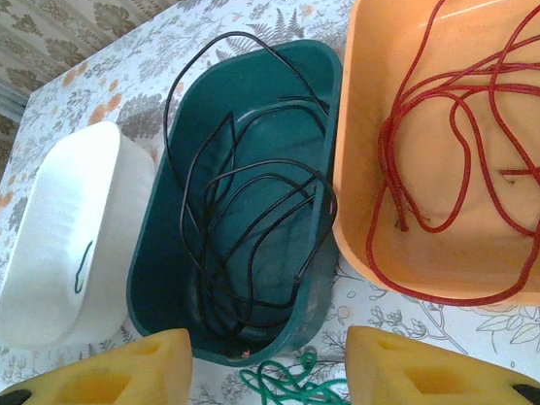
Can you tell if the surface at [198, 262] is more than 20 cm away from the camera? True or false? True.
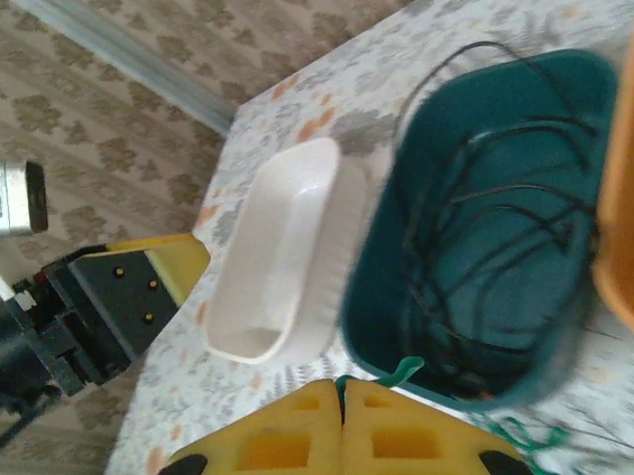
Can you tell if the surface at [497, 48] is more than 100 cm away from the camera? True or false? False.
